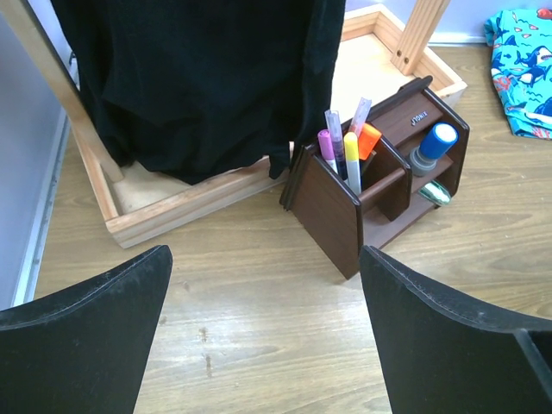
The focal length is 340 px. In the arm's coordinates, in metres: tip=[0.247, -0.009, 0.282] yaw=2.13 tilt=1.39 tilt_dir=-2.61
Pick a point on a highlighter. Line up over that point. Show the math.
Highlighter: pixel (351, 142)
Going straight down, the gripper lands at: (250, 343)
Gap right in the image ≈ 0.089 m
Gap up in the image ≈ 0.160 m
Image right, in the arm's axes = (cos(yaw), sin(yaw)) = (cos(2.13), sin(2.13)) = (-0.531, 0.848)
Image up, in the arm's axes = (-sin(yaw), cos(yaw)) = (-0.848, -0.531)
Move = gap right · image right + gap up · image up = 0.089 · (-0.531, 0.848) + 0.160 · (-0.848, -0.531) = (-0.183, -0.009) m
New position = tip + move = (0.247, -0.009) + (-0.183, -0.009) = (0.064, -0.018) m
Length of the move = √((-0.183)² + (-0.009)²) = 0.183 m
Lined up to begin with (within 0.02 m)? 0.183 ≥ 0.02, so no
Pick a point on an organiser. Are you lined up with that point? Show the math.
Organiser: pixel (343, 220)
Going straight down, the gripper lands at: (250, 343)
Gap right in the image ≈ 0.092 m
Gap up in the image ≈ 0.110 m
Image right, in the arm's axes = (cos(yaw), sin(yaw)) = (cos(2.13), sin(2.13)) = (-0.531, 0.848)
Image up, in the arm's axes = (-sin(yaw), cos(yaw)) = (-0.848, -0.531)
Move = gap right · image right + gap up · image up = 0.092 · (-0.531, 0.848) + 0.110 · (-0.848, -0.531) = (-0.142, 0.020) m
New position = tip + move = (0.247, -0.009) + (-0.142, 0.020) = (0.105, 0.011) m
Length of the move = √((-0.142)² + 0.020²) = 0.143 m
Lined up (within 0.02 m)? 0.143 ≥ 0.02, so no
